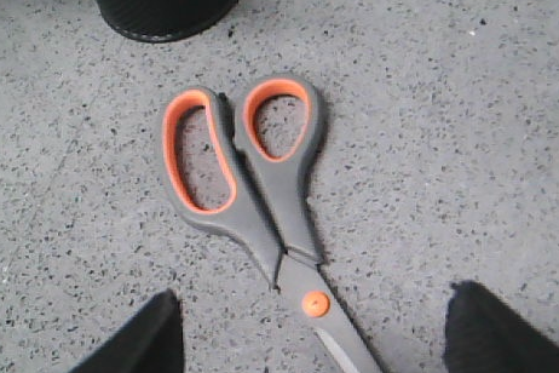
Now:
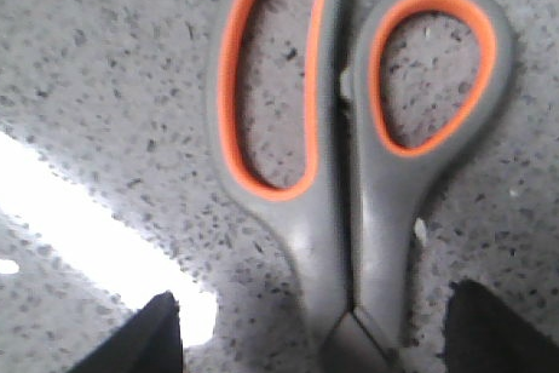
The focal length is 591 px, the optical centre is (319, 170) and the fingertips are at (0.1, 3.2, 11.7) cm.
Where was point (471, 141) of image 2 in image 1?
[313, 142]
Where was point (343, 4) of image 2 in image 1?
[222, 109]
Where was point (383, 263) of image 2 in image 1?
[293, 220]
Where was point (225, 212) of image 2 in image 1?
[197, 241]
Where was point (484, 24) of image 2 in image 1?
[299, 89]
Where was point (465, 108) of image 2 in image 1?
[303, 127]
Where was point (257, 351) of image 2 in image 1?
[242, 307]
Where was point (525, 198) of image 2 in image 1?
[361, 161]
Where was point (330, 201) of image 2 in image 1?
[251, 199]
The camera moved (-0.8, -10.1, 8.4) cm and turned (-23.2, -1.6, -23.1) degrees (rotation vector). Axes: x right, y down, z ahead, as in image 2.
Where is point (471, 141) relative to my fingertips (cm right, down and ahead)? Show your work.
Match in image 1: (313, 142)
Lens distortion: small
Corrected for the turn = (313, 142) rotated by (23.2, 1.6, 23.1) degrees = (394, -107)
Parallax in y = -107 − 141 = -248 px
Pixels from centre = -107 − 170 = -277 px
Depth = (focal length × move down − pixels from centre × move ahead) / parallax = (591 × (-10.1) − (-277) × 8.4) / (-248) = (-5969.1 − (-2326.8)) / (-248) = -3642.3 / (-248) = 14.7 cm
Right of the camera = (x − centre x) × depth / focal length = (471 − 319) × 14.7 / 591 = 3.8 cm
Down from the camera = (y − centre y) × depth / focal length = (141 − 170) × 14.7 / 591 = -0.7 cm
From the fingertips = (right, down, depth) − fingertips = (3.8, -0.7, 14.7) − (0.1, 3.2, 11.7) = (3.7, -3.9, 3.0) cm
Between the fingers? no
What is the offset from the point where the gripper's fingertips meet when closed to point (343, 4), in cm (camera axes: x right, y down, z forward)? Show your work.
Match in image 1: (222, 109)
Lens distortion: small
Corrected for the turn = (222, 109) rotated by (23.2, 1.6, 23.1) degrees = (315, -188)
Parallax in y = -188 − 4 = -192 px
Pixels from centre = -188 − 170 = -358 px
Depth = (focal length × move down − pixels from centre × move ahead) / parallax = (591 × (-10.1) − (-358) × 8.4) / (-192) = (-5969.1 − (-3007.2)) / (-192) = -2961.9 / (-192) = 15.4 cm
Right of the camera = (x − centre x) × depth / focal length = (343 − 319) × 15.4 / 591 = 0.6 cm
Down from the camera = (y − centre y) × depth / focal length = (4 − 170) × 15.4 / 591 = -4.3 cm
From the fingertips = (right, down, depth) − fingertips = (0.6, -4.3, 15.4) − (0.1, 3.2, 11.7) = (0.5, -7.5, 3.7) cm
Between the fingers? no
